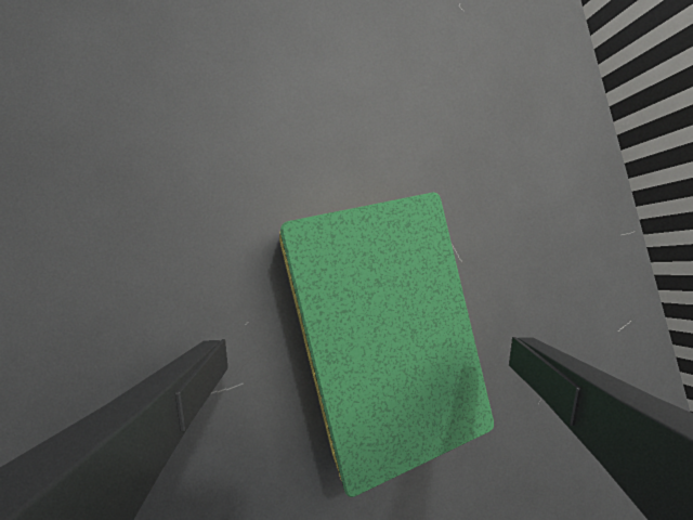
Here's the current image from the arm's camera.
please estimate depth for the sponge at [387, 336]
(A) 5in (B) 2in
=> A
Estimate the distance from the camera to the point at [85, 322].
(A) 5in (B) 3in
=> A
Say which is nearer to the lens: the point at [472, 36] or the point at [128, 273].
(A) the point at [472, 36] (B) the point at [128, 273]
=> B
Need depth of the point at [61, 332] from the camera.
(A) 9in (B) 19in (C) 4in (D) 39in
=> C
